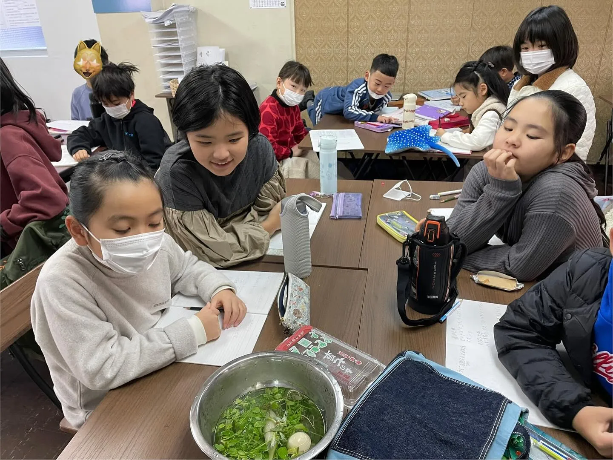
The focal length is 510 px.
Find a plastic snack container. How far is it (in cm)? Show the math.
Pixel: (336, 360)
Endpoints: (293, 334), (372, 382)
Span in pixels = √((372 - 293)² + (382 - 334)²) = 92 px
True span ≈ 18.5 cm
Distance from the camera = focal length · true span / span in pixels = 510 · 18.5 / 92 = 102.6 cm
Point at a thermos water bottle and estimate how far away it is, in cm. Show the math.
Pixel: (296, 232)
Endpoints: (296, 275), (298, 194)
Span in pixels = √((298 - 296)² + (275 - 194)²) = 81 px
True span ≈ 20.1 cm
Distance from the camera = focal length · true span / span in pixels = 510 · 20.1 / 81 = 126.6 cm
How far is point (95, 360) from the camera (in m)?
0.963
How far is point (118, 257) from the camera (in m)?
1.042
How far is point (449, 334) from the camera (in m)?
1.096
